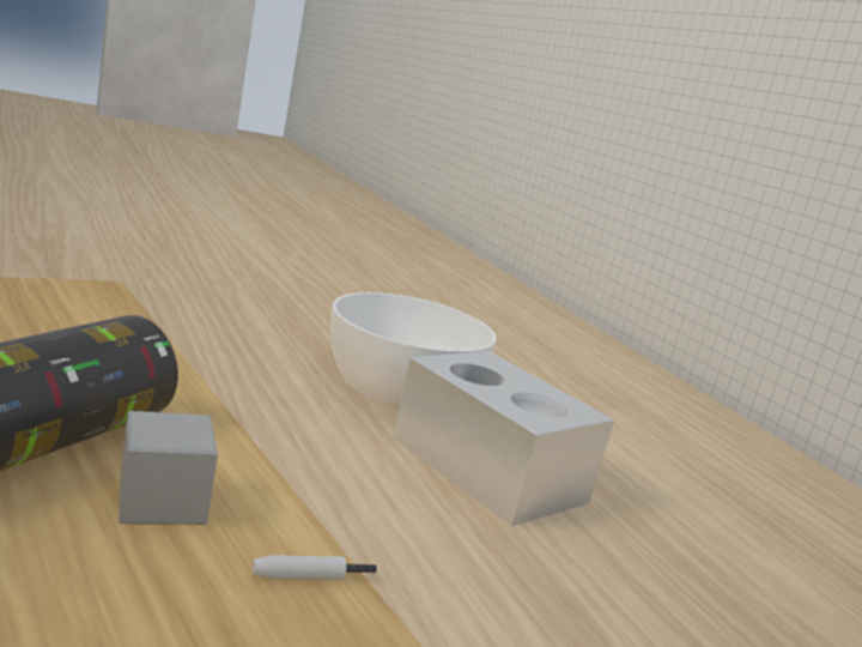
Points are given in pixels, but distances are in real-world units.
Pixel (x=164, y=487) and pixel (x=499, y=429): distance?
16.1 cm.
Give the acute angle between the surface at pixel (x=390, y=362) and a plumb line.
8°.
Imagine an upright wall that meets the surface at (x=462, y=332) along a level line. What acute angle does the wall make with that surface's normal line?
83°.
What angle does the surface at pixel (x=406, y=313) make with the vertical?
6°.
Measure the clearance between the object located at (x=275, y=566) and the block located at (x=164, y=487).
3.5 cm.
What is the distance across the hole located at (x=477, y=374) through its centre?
3.1 cm.
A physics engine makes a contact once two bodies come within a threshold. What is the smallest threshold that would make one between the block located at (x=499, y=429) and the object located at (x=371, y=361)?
1.2 cm.
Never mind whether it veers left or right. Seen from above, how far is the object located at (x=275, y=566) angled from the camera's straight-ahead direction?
70°.
